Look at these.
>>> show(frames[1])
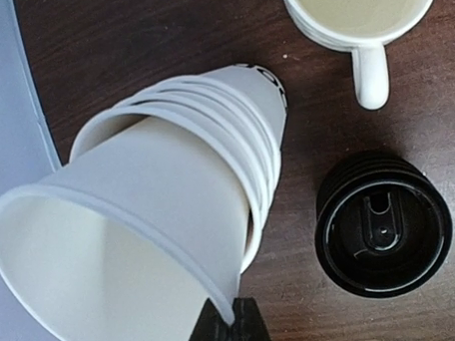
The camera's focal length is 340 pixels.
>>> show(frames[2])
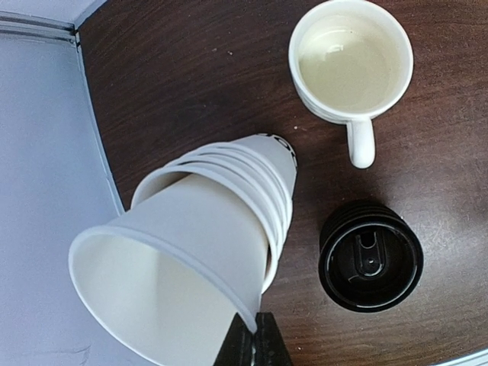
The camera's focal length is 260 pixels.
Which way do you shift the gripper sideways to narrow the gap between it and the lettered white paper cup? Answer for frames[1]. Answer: Left.
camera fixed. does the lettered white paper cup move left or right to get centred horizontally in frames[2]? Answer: Right.
